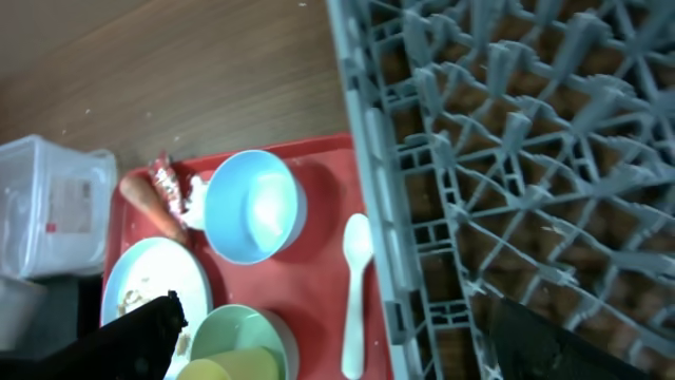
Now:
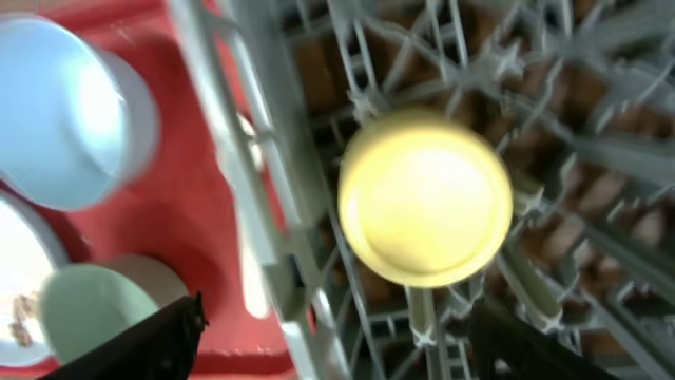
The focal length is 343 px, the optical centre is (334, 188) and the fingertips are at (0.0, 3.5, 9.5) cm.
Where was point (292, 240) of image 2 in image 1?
[400, 294]
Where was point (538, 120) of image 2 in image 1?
[580, 235]
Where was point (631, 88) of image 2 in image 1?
[647, 219]
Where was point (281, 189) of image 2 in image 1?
[394, 261]
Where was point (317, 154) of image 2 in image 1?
[416, 248]
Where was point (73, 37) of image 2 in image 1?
[278, 159]
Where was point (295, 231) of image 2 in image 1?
[401, 291]
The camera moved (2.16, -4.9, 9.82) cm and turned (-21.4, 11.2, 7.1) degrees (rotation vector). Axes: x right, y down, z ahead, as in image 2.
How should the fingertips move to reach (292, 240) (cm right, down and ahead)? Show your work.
In image 1: (400, 294)
Lens distortion: small
Corrected for the turn = (400, 294) rotated by (21.4, -11.2, -7.1) degrees = (334, 158)
Disparity in y = 158 - 240 = -82 px
Pixels from centre = 158 - 188 = -30 px
Depth = (focal length × move down - pixels from centre × move ahead) / disparity = (343 × (-4.9) - (-30) × 9.82) / (-82) = (-1680.7 - (-294.6)) / (-82) = -1386.1 / (-82) = 16.9 cm
Right of the camera = (x - centre x) × depth / focal length = (292 - 334) × 16.9 / 343 = -2.1 cm
Down from the camera = (y - centre y) × depth / focal length = (240 - 188) × 16.9 / 343 = 2.6 cm
From the fingertips = (right, down, depth) - fingertips = (-2.1, 2.6, 16.9) - (0.0, 3.5, 9.5) = (-2.1, -0.9, 7.4) cm
Between the fingers? no
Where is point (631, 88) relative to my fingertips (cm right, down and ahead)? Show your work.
In image 1: (647, 219)
Lens distortion: small
Corrected for the turn = (647, 219) rotated by (21.4, -11.2, -7.1) degrees = (548, 60)
Disparity in x = 548 - 631 = -83 px
Pixels from centre = 548 - 334 = 214 px
Depth = (focal length × move right - pixels from centre × move ahead) / disparity = (343 × 2.16 - 214 × 9.82) / (-83) = (740.88 - 2101.48) / (-83) = -1360.6 / (-83) = 16.4 cm
Right of the camera ≈ 14.4 cm
Down from the camera ≈ -4.9 cm
From the fingertips = (right, down, depth) - fingertips = (14.4, -4.9, 16.4) - (0.0, 3.5, 9.5) = (14.4, -8.4, 6.9) cm
Between the fingers? no
